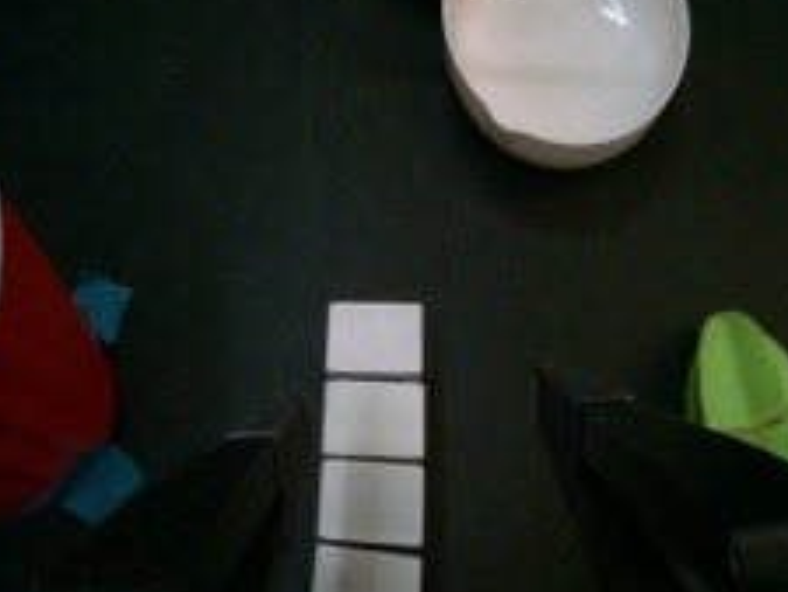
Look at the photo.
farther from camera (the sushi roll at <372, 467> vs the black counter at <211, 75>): The black counter
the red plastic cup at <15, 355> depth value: 0.155 meters
